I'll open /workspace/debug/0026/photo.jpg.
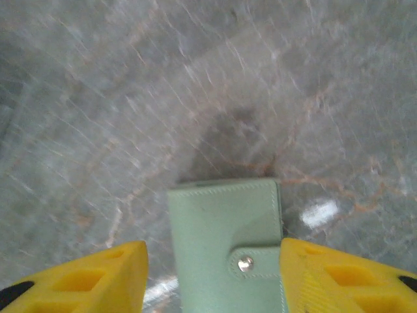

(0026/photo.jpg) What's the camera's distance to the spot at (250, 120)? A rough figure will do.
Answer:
roughly 175 mm
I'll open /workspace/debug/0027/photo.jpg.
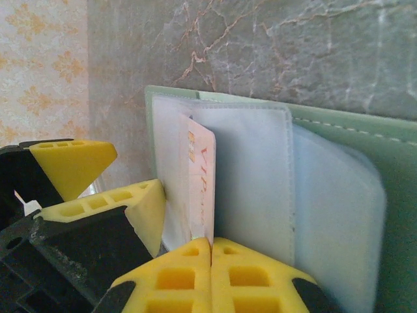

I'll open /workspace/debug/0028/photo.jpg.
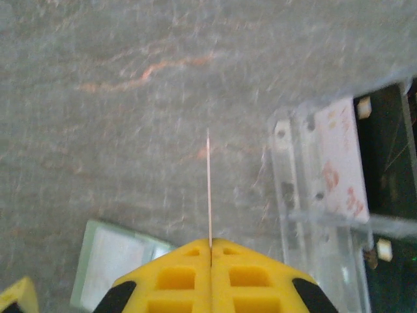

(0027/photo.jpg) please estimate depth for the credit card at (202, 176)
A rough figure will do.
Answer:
roughly 99 mm
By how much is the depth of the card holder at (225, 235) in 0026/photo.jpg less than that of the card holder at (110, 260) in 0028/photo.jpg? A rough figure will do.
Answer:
118 mm
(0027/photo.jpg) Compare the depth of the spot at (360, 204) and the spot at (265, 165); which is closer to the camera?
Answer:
the spot at (360, 204)
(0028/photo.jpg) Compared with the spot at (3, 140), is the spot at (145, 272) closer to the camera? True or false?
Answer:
true
